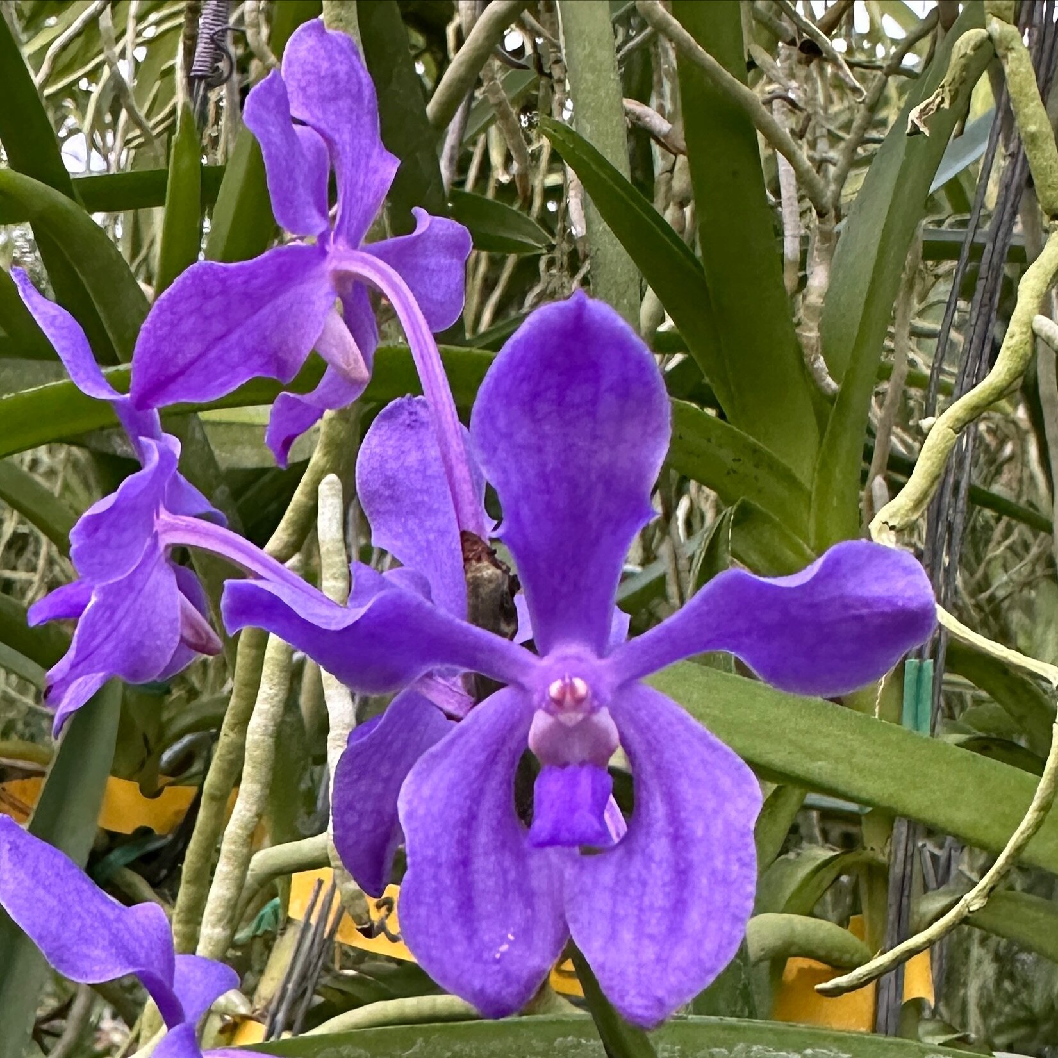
If I'm looking through this camera, how far away is the orchid petal seen at (573, 459), in meters? Its depth is about 0.111m.
What distance separates the purple orchid flower seen at (587, 692) from the camera, in meters? I'd estimate 0.114m.
Give me the depth of the surface at (578, 327). Report lengths in meters. Close to 0.106m.
What depth does the camera see the surface at (432, 486) at, in meters? Depth: 0.130m.
Could you estimate how far the surface at (399, 615) is from the camera, in meters? Somewhere near 0.108m.
